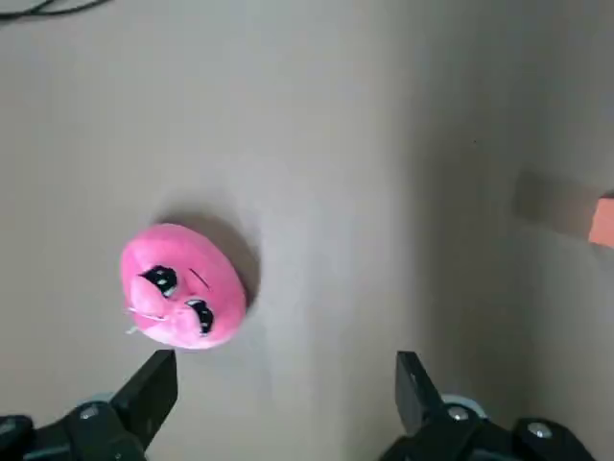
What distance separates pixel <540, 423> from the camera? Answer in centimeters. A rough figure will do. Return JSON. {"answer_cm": 9}
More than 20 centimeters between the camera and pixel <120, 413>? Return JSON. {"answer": false}
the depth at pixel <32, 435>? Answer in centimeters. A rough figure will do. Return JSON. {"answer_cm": 10}
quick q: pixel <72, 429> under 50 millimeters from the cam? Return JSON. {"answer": false}
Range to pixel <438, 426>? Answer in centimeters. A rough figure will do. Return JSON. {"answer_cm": 9}
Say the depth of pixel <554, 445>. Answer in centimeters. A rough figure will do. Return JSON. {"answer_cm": 8}
